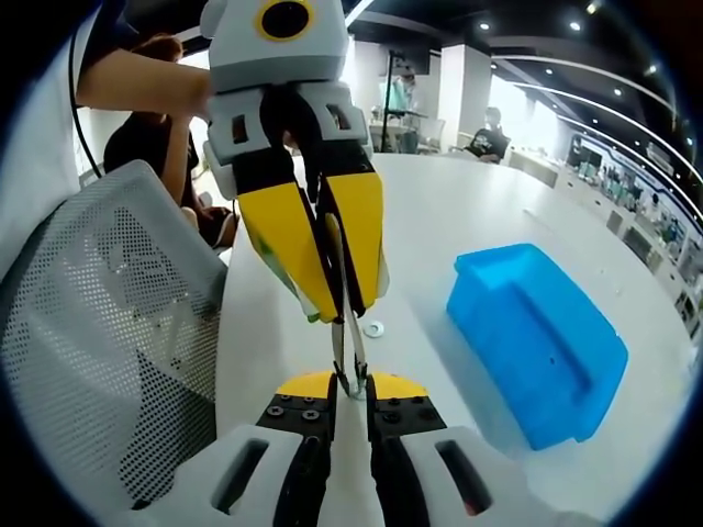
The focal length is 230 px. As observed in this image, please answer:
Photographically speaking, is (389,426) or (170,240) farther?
(170,240)

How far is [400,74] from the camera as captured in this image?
4.447 ft

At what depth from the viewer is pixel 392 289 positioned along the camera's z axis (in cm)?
21.3

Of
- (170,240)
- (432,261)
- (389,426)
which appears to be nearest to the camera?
(389,426)

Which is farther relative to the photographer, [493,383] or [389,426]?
[493,383]

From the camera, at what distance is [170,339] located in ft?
0.462

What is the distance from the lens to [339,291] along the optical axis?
0.076 m

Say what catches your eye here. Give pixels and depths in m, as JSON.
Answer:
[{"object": "table", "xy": [428, 210], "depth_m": 0.358}]

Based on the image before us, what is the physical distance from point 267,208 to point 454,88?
4514 mm

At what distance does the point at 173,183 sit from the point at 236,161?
2.038 ft

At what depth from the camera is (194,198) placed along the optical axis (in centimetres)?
72.3

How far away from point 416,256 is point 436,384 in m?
0.151

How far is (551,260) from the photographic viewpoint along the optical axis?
0.555 feet

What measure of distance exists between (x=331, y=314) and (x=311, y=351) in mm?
102

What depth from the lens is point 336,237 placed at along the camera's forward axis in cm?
7.7

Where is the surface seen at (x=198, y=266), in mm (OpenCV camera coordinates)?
(-159, -3, 200)

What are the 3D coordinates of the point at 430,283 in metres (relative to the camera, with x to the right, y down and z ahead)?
(0.075, 0.015, 0.220)

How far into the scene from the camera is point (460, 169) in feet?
2.062
